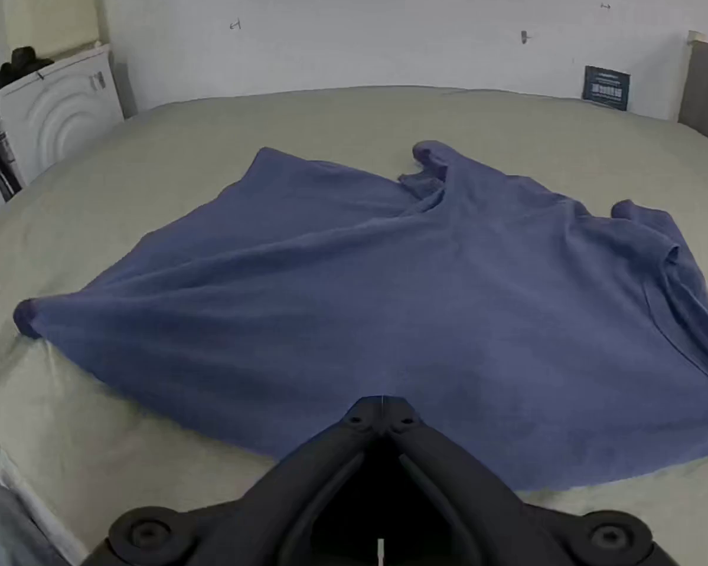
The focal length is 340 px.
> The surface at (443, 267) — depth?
10.4 inches
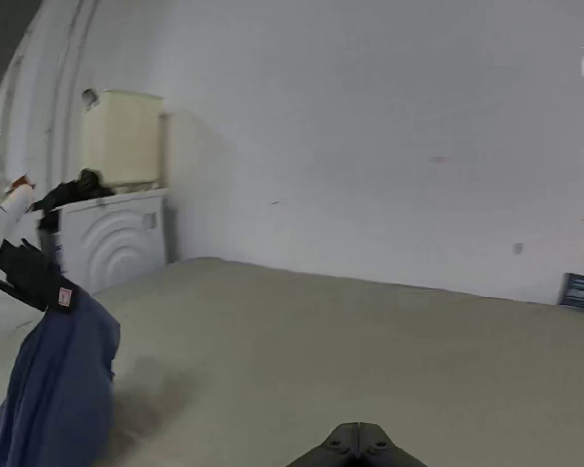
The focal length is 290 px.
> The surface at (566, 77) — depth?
26.2 inches
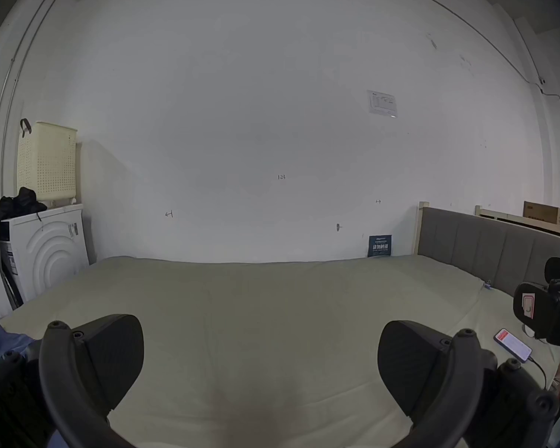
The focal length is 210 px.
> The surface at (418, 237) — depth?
47.5 inches
